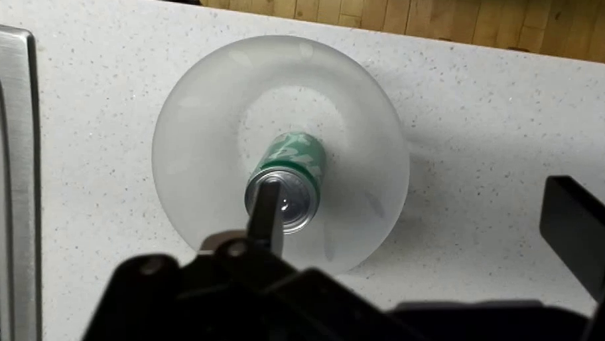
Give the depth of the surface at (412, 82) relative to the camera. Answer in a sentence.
The depth of the surface at (412, 82) is 44.5 centimetres.
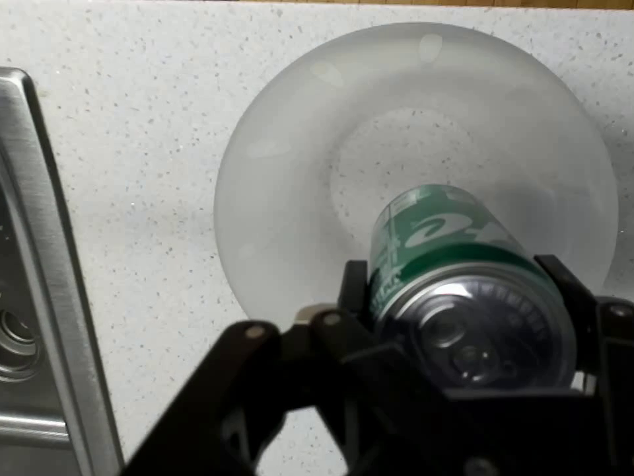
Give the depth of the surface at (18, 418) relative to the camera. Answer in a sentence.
The depth of the surface at (18, 418) is 48.4 centimetres.
